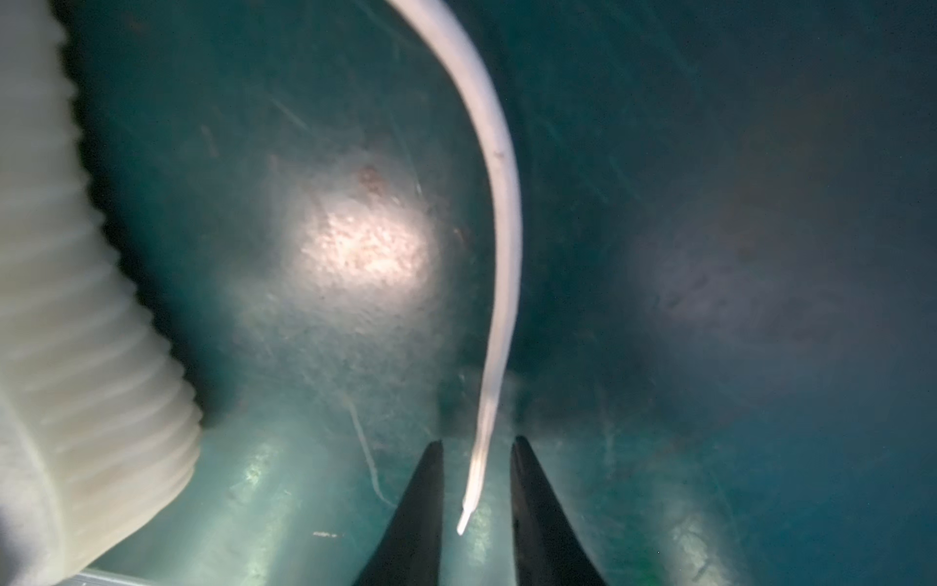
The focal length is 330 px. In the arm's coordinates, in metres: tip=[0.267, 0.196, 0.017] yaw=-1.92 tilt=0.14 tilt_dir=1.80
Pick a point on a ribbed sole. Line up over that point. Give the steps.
Ribbed sole: at (91, 355)
Where the gripper would land: (471, 435)
Offset right in the picture ≈ -0.085 m
Offset up in the picture ≈ 0.037 m
Picture right, in the arm's axes = (cos(yaw), sin(yaw)) = (cos(-1.92), sin(-1.92)) = (-0.342, -0.940)
Picture up, in the arm's axes = (-sin(yaw), cos(yaw)) = (0.940, -0.342)
Move = offset right × picture right + offset up × picture up = -0.085 × (-0.342, -0.940) + 0.037 × (0.940, -0.342) = (0.064, 0.067) m
New position = tip + move = (0.267, 0.196) + (0.064, 0.067) = (0.331, 0.263) m
Distance to move = √(0.064² + 0.067²) = 0.093 m
Lined up before moving (within 0.02 m)? 0.093 ≥ 0.02, so no
